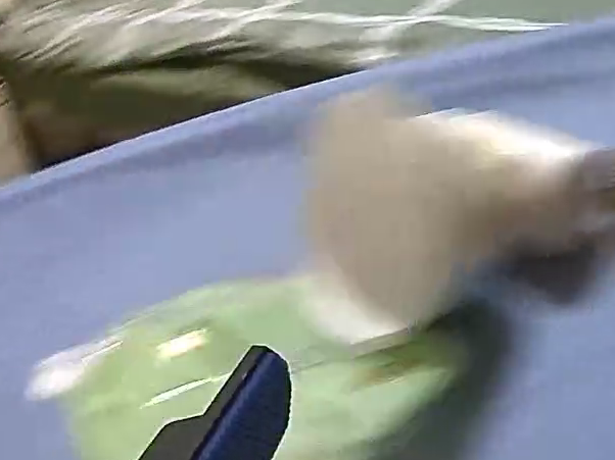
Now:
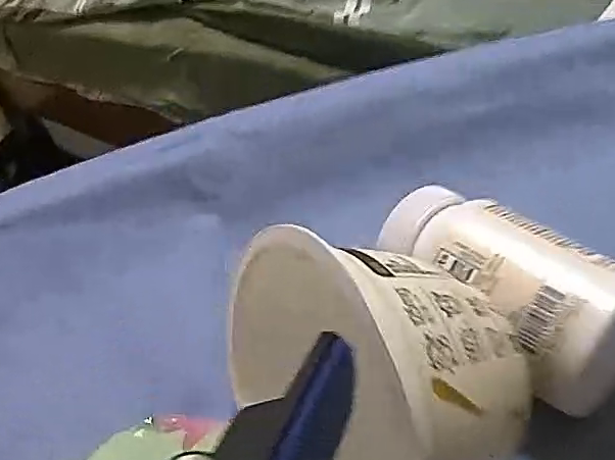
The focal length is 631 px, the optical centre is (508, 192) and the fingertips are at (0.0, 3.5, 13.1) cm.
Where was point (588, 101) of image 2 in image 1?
[553, 78]
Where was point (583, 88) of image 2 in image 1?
[548, 69]
